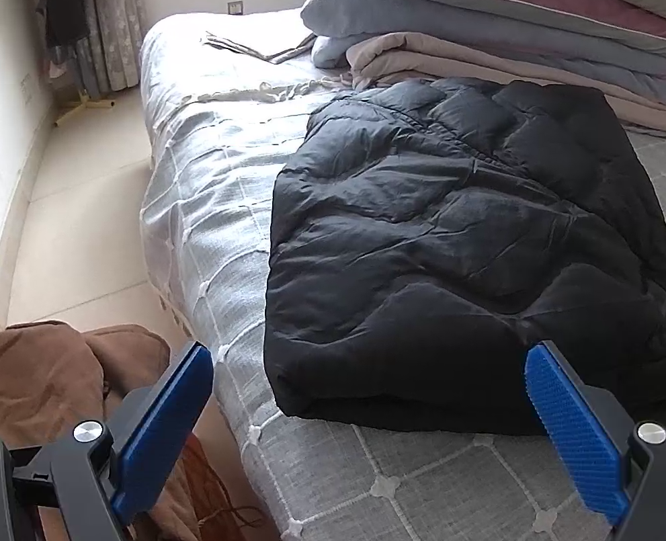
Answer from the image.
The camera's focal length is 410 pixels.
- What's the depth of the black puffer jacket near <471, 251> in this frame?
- Around 19.9cm.
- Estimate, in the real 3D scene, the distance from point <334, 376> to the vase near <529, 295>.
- I can't answer that: there isn't a vase in the photo.
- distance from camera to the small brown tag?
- The camera can't see the small brown tag from here.
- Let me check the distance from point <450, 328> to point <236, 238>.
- 22.8cm or so.
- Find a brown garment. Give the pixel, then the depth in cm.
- <33, 398>, 29.1cm
